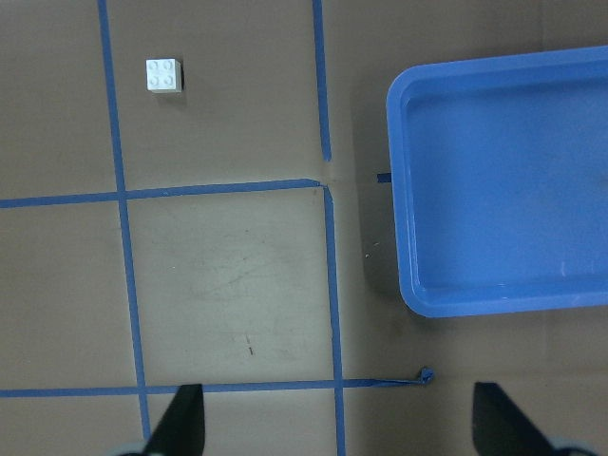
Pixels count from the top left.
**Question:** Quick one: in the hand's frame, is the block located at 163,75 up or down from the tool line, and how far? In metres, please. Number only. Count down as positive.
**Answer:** -0.189

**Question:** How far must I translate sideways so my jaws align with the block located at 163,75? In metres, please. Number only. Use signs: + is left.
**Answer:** 0.172

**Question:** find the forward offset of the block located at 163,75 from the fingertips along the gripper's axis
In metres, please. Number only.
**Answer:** 0.346

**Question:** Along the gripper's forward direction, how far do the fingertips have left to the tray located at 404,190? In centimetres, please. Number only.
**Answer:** 31.3

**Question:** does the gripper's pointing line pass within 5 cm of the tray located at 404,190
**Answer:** No.

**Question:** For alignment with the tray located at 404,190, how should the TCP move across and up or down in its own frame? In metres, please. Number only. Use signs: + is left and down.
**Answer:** (-0.088, -0.064)

